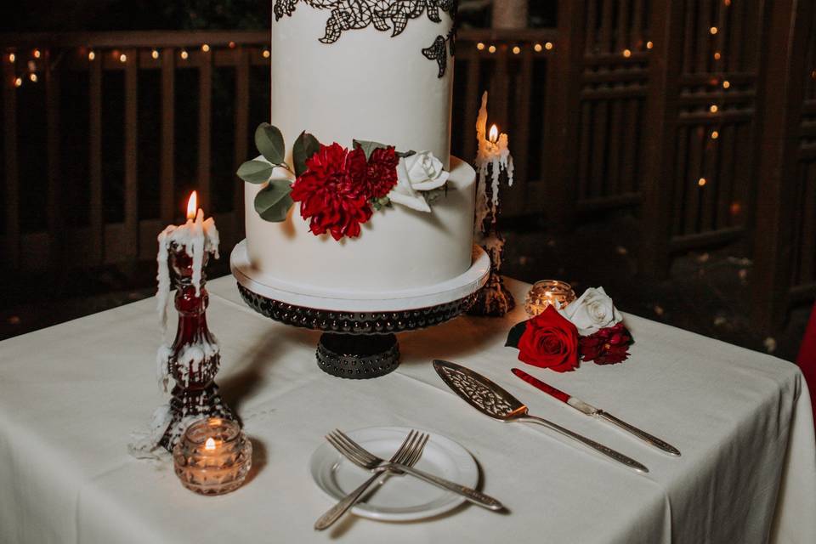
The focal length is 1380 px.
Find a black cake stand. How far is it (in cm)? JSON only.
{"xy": [357, 317], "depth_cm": 149.9}
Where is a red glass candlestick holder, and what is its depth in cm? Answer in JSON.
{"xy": [191, 352], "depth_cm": 141.0}
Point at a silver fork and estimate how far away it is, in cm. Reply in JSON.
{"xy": [422, 475], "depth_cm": 134.0}
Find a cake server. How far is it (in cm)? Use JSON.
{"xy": [512, 407], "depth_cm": 151.5}
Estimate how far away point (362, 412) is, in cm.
151.8
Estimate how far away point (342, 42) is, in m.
1.489
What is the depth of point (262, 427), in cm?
147.1
